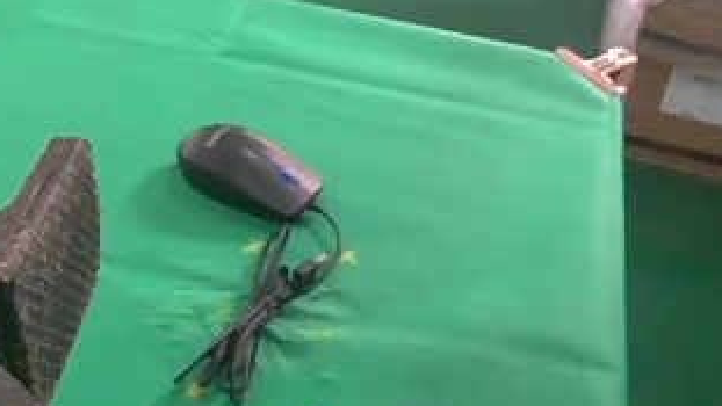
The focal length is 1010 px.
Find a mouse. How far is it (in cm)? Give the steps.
Position in the image: (249, 168)
Opposite edges: (185, 140), (313, 204)
Apparent size = sqrt((313 - 185)**2 + (204 - 140)**2) = 143 px
Actual size ~ 10.3 cm
Distance from the camera = focal length * actual size / apparent size = 1010 * 10.3 / 143 = 72.7 cm
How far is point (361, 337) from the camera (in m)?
0.618
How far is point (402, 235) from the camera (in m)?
0.699
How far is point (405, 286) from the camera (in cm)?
65.8
